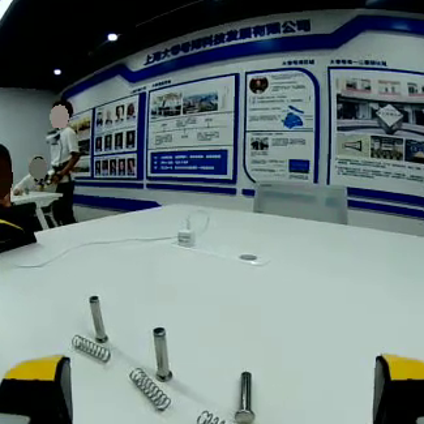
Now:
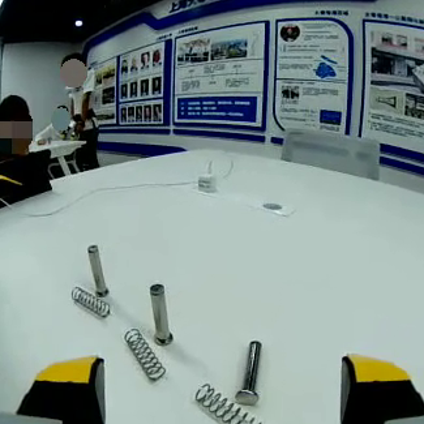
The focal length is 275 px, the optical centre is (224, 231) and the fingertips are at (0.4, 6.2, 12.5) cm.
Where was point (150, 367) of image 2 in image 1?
[157, 399]
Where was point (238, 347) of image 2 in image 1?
[230, 380]
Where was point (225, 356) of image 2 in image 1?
[219, 388]
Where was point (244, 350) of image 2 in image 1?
[237, 380]
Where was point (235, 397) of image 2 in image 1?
[233, 418]
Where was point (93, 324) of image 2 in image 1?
[95, 368]
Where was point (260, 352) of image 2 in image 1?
[250, 381]
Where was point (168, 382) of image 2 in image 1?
[173, 411]
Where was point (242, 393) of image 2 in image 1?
[239, 413]
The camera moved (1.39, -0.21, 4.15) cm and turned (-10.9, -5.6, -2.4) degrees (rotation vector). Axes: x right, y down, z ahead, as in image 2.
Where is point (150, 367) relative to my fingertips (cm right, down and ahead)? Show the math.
Match in image 1: (157, 399)
Lens distortion: too large to triangulate
Depth ≈ 18.9 cm
Right of the camera ≈ -5.7 cm
Down from the camera ≈ 10.5 cm
Offset = (right, down, depth) − fingertips = (-5.7, 10.5, 18.9) − (0.4, 6.2, 12.5) = (-6.1, 4.3, 6.4) cm
Between the fingers? no
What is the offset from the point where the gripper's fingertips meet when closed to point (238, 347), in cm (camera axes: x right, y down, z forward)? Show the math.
Match in image 1: (230, 380)
Lens distortion: too large to triangulate
Depth ≈ 22.4 cm
Right of the camera ≈ 1.2 cm
Down from the camera ≈ 10.1 cm
Offset = (right, down, depth) − fingertips = (1.2, 10.1, 22.4) − (0.4, 6.2, 12.5) = (0.8, 3.9, 9.9) cm
Between the fingers? no
